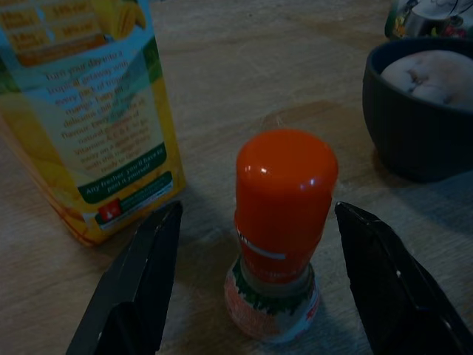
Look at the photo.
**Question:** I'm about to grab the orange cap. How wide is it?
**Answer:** 2.5 cm

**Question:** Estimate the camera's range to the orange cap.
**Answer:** 7.5 cm

